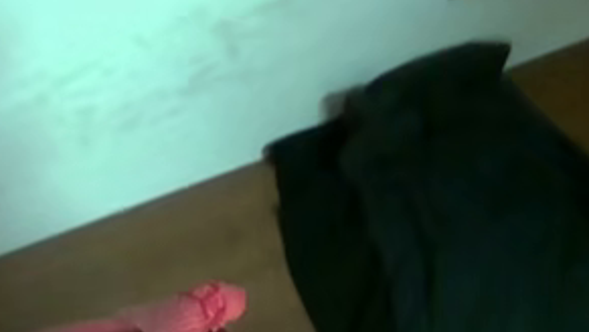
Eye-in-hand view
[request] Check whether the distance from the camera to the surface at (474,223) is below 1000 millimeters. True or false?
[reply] True.
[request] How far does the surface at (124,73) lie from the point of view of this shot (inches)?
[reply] Around 19.1 inches.
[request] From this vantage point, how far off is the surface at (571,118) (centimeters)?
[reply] Around 63.5 centimeters.
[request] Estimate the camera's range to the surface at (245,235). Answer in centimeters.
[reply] Around 60.2 centimeters.
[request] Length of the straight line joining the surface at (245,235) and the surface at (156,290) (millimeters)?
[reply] Around 93 millimeters.
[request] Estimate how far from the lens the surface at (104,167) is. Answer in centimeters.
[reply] Around 56.5 centimeters.
